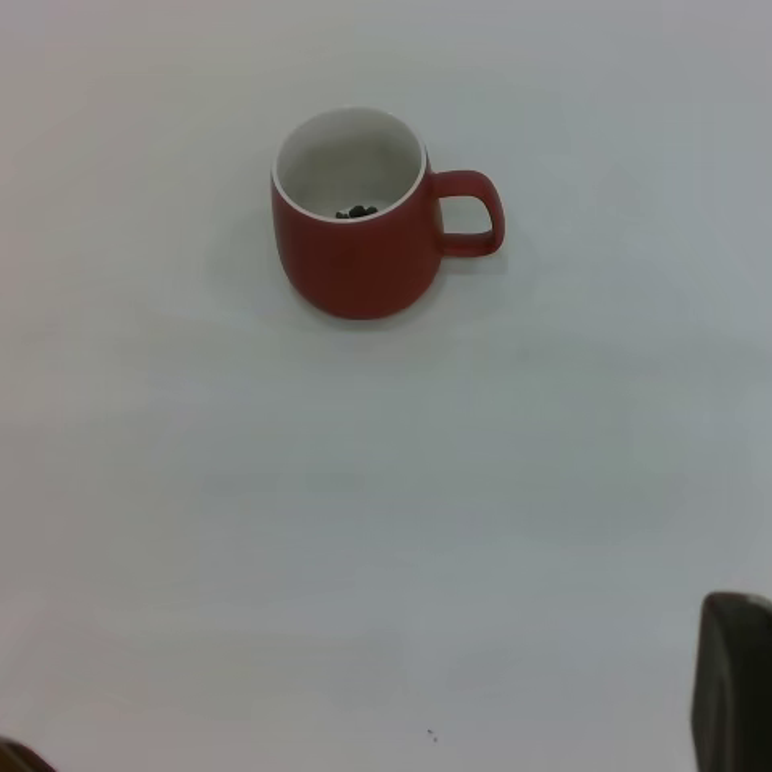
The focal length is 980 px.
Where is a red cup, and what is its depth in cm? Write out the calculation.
Location: (354, 156)
Endpoints: (318, 116), (426, 288)
Span in pixels = sqrt((426 - 318)^2 + (288 - 116)^2) = 203 px
Real span: about 11.1 cm
Distance = focal length * real span / span in pixels = 980 * 11.1 / 203 = 53.6 cm
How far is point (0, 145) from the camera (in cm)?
62.6
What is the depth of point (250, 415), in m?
0.531
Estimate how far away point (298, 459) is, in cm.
51.8
